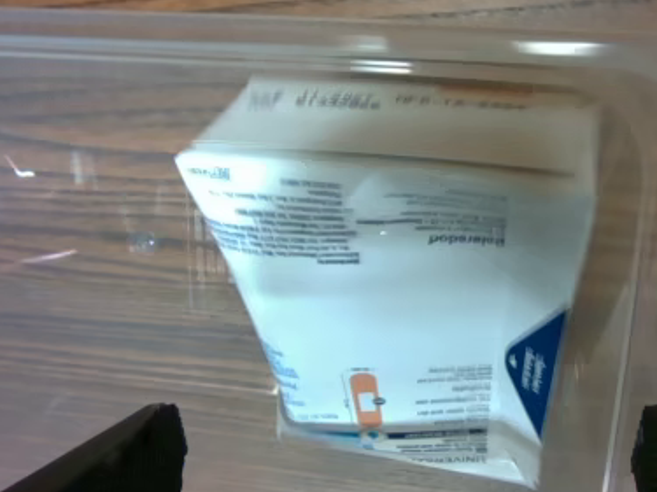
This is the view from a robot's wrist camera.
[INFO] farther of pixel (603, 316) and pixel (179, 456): pixel (603, 316)
